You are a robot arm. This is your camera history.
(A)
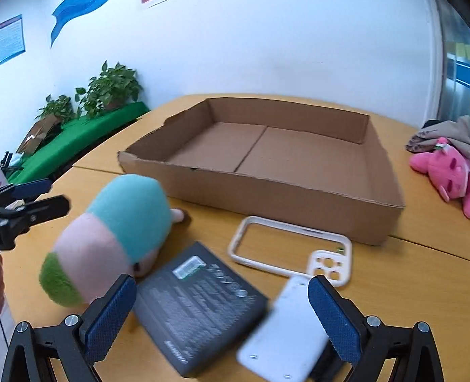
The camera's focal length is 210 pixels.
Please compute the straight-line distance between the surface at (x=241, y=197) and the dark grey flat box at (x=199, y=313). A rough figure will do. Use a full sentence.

The estimated distance from the dark grey flat box at (x=199, y=313) to the surface at (x=241, y=197) is 149 mm.

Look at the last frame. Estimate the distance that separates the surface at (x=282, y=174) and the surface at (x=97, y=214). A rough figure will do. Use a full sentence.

As the crow flies, the surface at (x=282, y=174) to the surface at (x=97, y=214) is 293 mm.

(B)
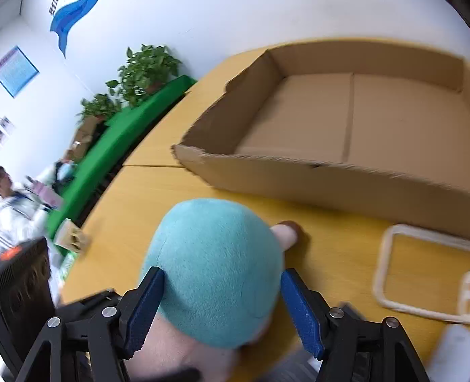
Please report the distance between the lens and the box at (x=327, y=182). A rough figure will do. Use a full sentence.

The distance between the lens and the box at (x=327, y=182) is 155 mm.

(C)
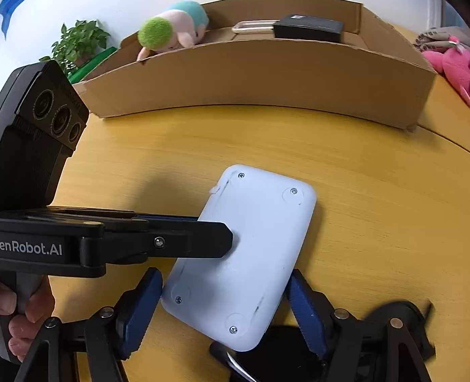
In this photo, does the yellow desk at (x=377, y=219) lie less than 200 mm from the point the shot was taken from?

yes

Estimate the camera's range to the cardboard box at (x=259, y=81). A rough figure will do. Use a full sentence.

In camera coordinates, the cardboard box at (x=259, y=81) has a depth of 164 mm.

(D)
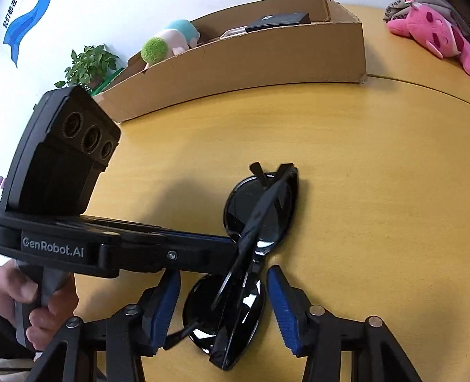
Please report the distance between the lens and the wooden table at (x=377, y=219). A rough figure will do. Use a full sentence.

From where the picture was taken, the wooden table at (x=377, y=219) is about 112 mm away.

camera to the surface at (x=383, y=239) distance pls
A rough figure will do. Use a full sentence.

Measured from the camera, the surface at (x=383, y=239) is 104 mm away.

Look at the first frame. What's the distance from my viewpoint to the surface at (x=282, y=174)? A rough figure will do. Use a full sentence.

The surface at (x=282, y=174) has a depth from the camera of 359 mm.

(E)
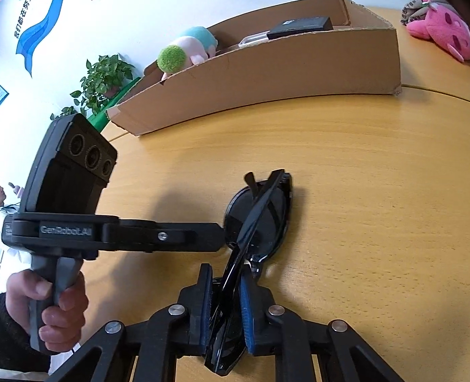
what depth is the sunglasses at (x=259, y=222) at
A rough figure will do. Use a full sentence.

The sunglasses at (x=259, y=222) appear at a camera distance of 129 mm.

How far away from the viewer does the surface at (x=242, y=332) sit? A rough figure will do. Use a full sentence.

From the viewpoint of this photo, the surface at (x=242, y=332) is 96 mm away.

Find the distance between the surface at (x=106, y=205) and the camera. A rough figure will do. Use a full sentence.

From the viewpoint of this photo, the surface at (x=106, y=205) is 282 mm away.

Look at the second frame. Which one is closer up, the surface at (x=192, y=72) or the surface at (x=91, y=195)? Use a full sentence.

Depth-wise, of the surface at (x=192, y=72) and the surface at (x=91, y=195), the nearer is the surface at (x=91, y=195).

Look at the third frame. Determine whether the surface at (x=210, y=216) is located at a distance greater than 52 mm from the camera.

yes

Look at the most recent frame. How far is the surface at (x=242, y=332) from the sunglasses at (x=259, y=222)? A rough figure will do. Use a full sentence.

The real-world distance between the surface at (x=242, y=332) and the sunglasses at (x=259, y=222) is approximately 68 mm.

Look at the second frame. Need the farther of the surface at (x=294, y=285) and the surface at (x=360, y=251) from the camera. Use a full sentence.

Of the surface at (x=294, y=285) and the surface at (x=360, y=251), the one farther from the camera is the surface at (x=360, y=251).

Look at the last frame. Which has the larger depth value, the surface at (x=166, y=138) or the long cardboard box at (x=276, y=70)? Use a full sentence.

Between the surface at (x=166, y=138) and the long cardboard box at (x=276, y=70), the greater distance from the camera belongs to the surface at (x=166, y=138).

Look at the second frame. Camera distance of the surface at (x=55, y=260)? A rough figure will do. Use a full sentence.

From where the picture was taken, the surface at (x=55, y=260) is about 1020 mm away.

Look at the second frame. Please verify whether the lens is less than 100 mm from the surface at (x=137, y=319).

yes

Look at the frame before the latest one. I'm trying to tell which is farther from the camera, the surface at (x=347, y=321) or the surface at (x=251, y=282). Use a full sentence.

Of the pair the surface at (x=347, y=321) and the surface at (x=251, y=282), the one farther out is the surface at (x=251, y=282).

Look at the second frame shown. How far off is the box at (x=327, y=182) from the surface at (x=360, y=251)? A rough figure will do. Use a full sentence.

The surface at (x=360, y=251) and the box at (x=327, y=182) are 69 mm apart.

